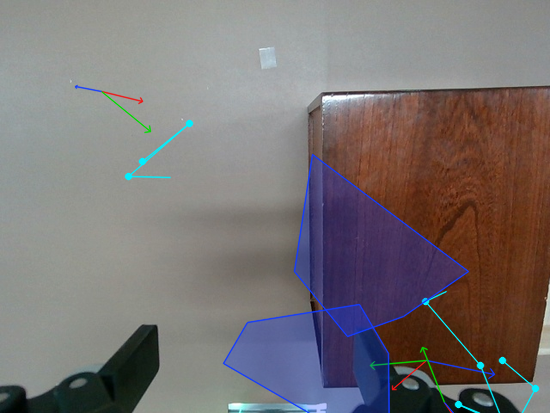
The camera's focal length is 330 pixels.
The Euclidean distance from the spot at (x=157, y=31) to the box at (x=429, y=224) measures 46.6 cm.
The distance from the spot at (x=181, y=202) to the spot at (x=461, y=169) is 41.0 cm.
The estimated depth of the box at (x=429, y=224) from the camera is 34.7 cm.
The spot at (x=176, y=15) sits 49.1 cm from the camera.
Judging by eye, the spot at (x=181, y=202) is 55.4 cm from the camera.
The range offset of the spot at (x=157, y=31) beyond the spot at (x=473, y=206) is 15.3 cm.
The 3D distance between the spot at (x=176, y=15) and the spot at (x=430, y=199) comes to 44.1 cm.
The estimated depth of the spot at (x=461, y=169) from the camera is 33.4 cm.
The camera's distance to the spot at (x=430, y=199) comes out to 34.1 cm.
